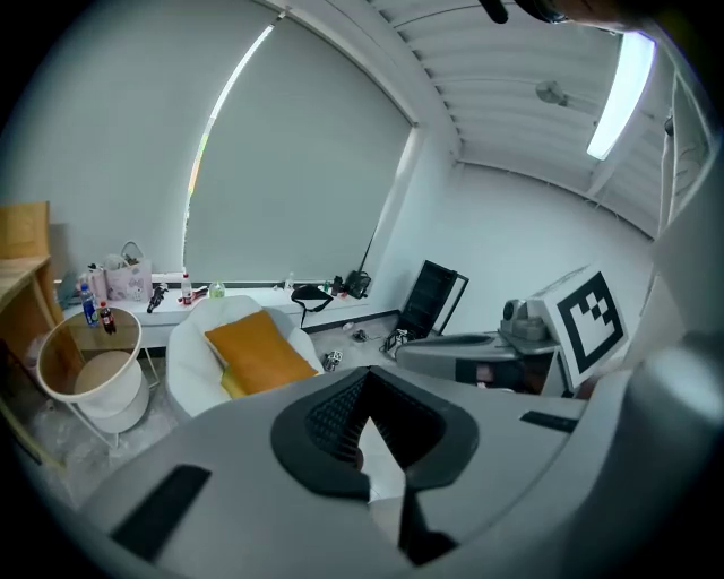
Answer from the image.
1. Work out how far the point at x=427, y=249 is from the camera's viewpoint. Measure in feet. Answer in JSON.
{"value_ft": 8.4}
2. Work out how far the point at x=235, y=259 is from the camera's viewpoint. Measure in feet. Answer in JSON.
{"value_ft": 3.4}
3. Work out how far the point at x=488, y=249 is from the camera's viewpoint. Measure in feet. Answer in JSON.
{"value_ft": 6.6}
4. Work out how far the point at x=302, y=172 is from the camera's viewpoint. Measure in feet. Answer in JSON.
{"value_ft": 3.6}
